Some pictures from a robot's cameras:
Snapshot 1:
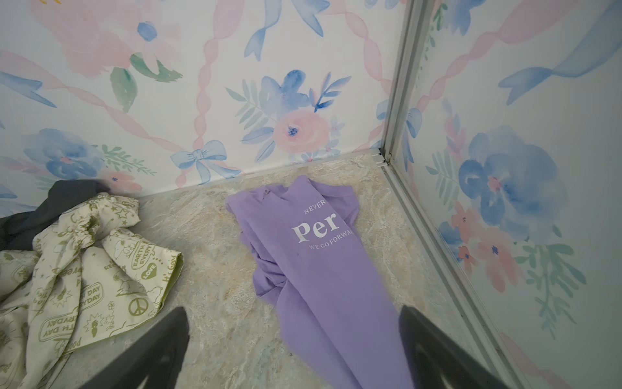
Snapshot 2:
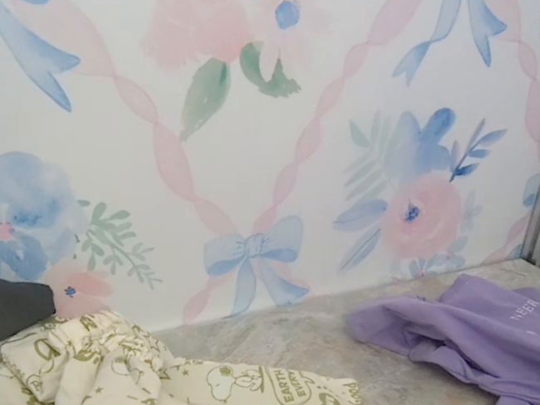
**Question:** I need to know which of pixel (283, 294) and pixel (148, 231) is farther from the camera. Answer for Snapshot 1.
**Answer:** pixel (148, 231)

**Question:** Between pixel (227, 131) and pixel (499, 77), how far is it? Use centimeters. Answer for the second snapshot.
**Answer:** 40.6 cm

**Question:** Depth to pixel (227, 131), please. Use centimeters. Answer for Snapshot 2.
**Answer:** 66.7 cm

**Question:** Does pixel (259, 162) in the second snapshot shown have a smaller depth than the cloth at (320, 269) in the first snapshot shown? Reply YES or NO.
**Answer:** NO

